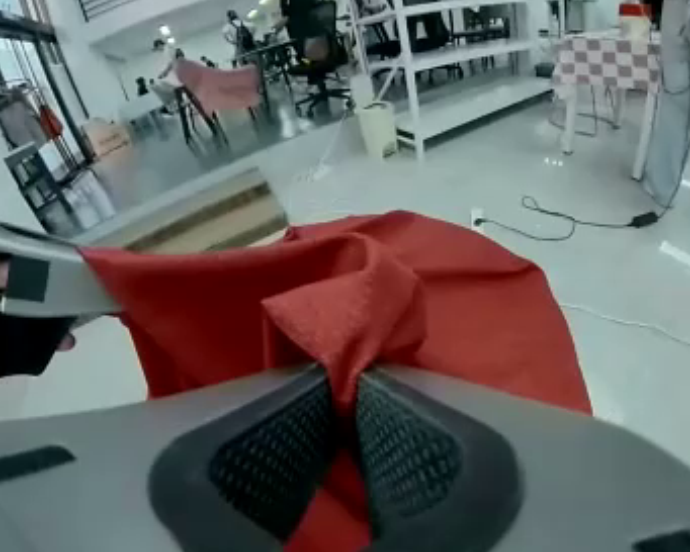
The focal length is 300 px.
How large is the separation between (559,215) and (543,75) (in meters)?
2.271

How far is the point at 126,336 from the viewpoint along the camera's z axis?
1374 millimetres

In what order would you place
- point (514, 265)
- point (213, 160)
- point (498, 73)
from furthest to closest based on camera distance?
point (498, 73)
point (213, 160)
point (514, 265)

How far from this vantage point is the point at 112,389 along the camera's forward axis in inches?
45.56

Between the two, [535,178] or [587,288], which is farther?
[535,178]

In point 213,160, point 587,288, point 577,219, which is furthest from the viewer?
point 213,160

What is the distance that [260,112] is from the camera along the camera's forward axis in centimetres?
301.7

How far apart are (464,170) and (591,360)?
1.313m

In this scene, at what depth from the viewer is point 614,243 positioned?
3.395 ft

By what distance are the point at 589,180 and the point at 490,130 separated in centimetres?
96.0

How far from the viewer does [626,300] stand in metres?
0.862

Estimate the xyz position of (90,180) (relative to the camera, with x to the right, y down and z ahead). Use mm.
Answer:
(-3050, -998, 2893)

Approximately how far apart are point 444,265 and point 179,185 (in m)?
2.136

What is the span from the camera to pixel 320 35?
220.4 centimetres

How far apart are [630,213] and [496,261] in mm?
1418

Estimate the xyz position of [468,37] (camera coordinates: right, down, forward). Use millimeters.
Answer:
(1301, -2426, 2408)

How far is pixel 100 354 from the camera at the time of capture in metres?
1.316

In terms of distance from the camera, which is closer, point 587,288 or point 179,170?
point 587,288

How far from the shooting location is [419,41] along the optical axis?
2.175m

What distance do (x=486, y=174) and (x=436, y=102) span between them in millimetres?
1047

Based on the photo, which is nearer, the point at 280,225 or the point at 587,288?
the point at 587,288

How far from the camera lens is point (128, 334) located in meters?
1.380

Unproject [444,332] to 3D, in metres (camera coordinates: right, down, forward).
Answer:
(0.100, 0.060, 0.306)
